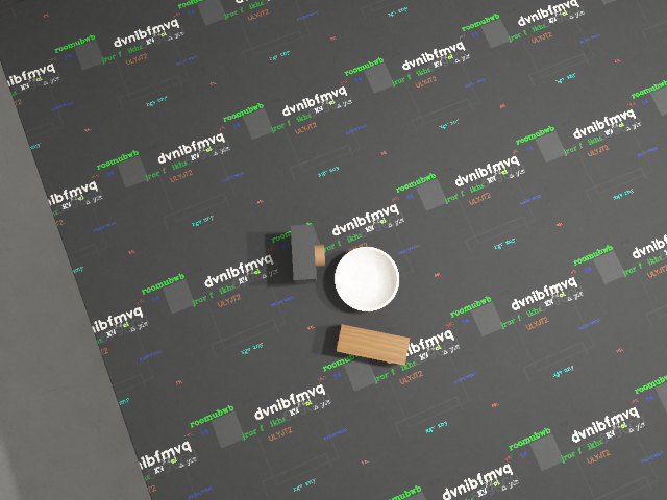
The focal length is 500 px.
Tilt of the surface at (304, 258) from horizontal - 0 degrees
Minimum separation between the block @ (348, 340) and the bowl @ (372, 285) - 2.2 cm
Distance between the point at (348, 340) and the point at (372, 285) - 8.4 cm
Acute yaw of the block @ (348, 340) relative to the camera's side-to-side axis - 11 degrees
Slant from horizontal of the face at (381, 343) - 0 degrees
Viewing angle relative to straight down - 8 degrees
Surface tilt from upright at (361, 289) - 89 degrees
